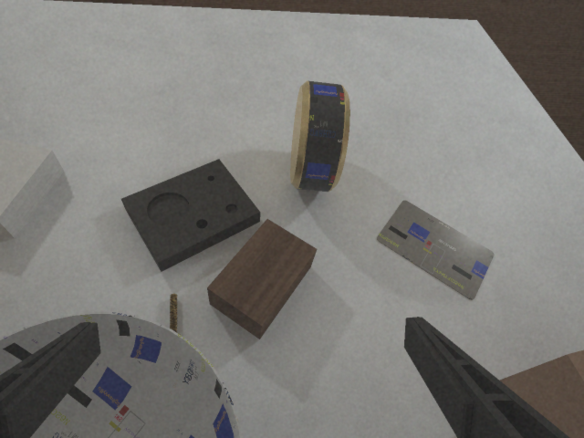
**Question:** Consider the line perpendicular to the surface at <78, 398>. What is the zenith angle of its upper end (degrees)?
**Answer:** About 36 degrees.

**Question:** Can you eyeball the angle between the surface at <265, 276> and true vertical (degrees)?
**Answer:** About 90 degrees.

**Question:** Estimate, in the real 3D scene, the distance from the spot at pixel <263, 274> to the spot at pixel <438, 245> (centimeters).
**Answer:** About 15.4 cm.

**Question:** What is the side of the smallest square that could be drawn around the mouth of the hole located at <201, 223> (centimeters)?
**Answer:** About 0.8 cm.

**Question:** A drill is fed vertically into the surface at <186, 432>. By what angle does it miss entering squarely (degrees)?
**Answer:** About 36 degrees.

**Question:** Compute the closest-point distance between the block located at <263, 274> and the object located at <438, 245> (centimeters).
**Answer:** About 6.2 cm.

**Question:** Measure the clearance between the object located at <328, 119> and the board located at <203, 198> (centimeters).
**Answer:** About 3.4 cm.

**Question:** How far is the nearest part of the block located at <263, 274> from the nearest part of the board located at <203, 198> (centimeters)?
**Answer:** About 1.5 cm.

